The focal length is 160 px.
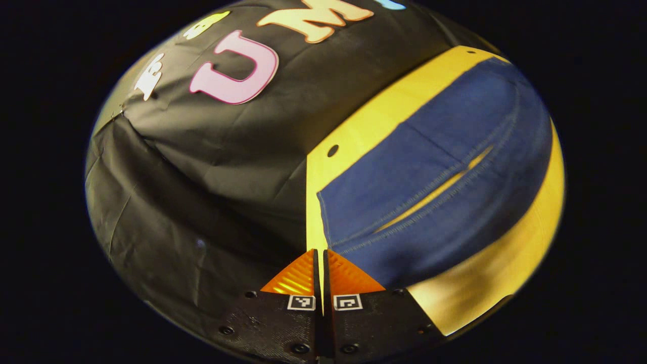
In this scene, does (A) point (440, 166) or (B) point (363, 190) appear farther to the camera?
(B) point (363, 190)

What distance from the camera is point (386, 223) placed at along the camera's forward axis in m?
0.22

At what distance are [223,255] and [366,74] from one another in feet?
2.57

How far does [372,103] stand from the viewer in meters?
0.47

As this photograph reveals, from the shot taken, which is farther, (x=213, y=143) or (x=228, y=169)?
(x=228, y=169)

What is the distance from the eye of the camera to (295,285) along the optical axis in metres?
0.08

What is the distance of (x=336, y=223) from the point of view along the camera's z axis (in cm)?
30.4

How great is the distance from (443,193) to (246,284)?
54.4 centimetres

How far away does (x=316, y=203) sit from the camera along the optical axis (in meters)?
0.41

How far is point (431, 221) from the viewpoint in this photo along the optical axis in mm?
162

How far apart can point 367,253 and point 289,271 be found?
15.4 centimetres

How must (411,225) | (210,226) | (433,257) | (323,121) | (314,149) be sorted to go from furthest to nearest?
(314,149)
(323,121)
(210,226)
(411,225)
(433,257)

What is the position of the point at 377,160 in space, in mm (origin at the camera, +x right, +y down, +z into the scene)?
(108, -56, 304)

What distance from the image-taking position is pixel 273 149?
1.872 feet

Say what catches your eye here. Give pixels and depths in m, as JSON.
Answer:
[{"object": "black cloth wall", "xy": [217, 167], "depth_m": 0.551}, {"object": "wooden table", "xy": [363, 126], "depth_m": 0.439}]

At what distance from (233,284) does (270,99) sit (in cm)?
66.0

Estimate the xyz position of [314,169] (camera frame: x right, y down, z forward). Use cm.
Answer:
(-2.9, -5.8, 52.8)

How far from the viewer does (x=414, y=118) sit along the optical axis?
0.27 metres
